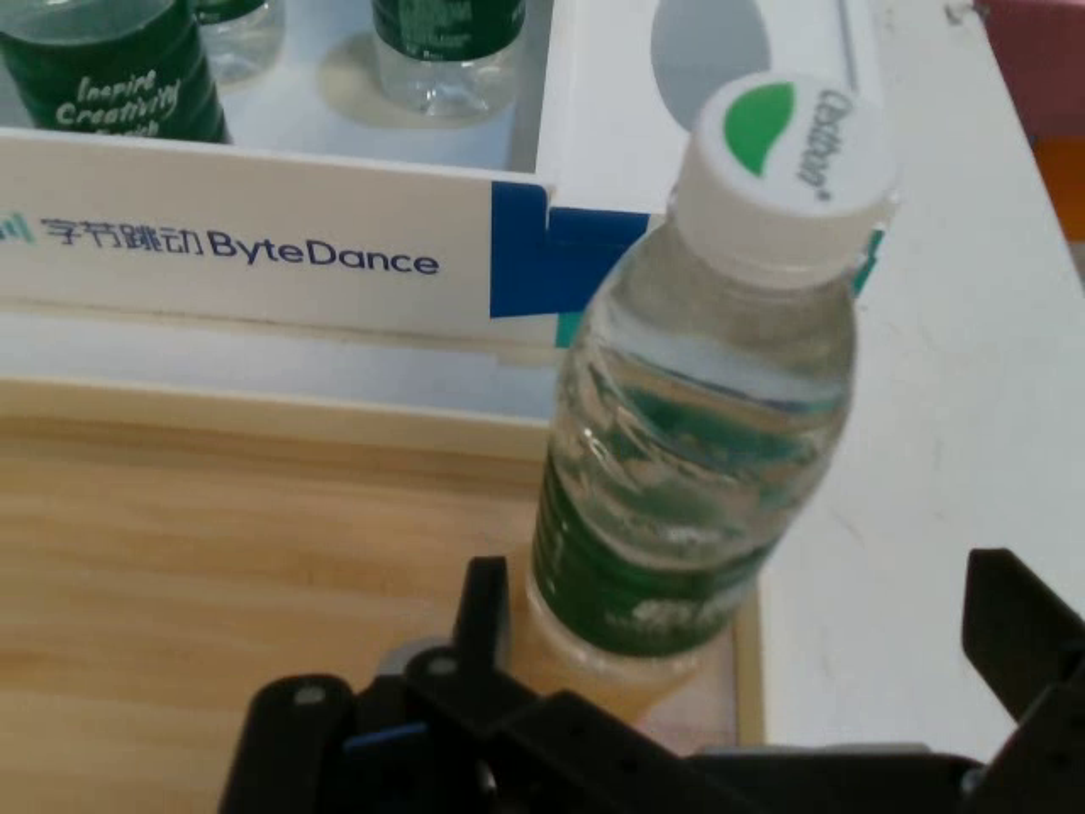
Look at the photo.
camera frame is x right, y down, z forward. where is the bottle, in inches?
(1.3, 0.3, 7.5)
